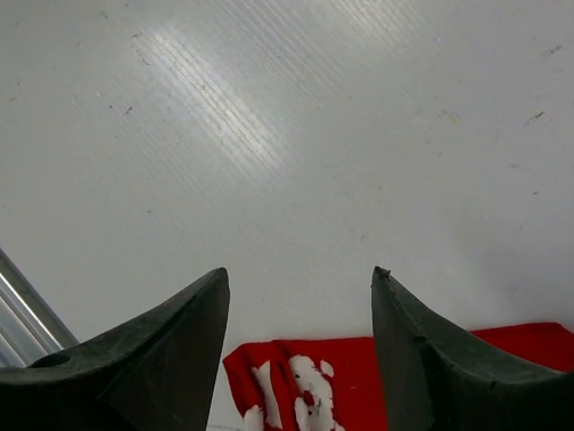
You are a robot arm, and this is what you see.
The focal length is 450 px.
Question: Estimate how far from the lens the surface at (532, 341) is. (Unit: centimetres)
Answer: 25.8 centimetres

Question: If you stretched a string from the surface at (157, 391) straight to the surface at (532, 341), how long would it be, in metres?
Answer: 0.247 metres

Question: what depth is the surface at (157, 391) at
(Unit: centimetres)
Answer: 8.6 centimetres

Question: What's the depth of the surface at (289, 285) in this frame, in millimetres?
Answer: 313 millimetres

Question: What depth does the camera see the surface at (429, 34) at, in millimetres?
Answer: 257 millimetres

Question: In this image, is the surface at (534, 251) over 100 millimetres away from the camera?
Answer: yes

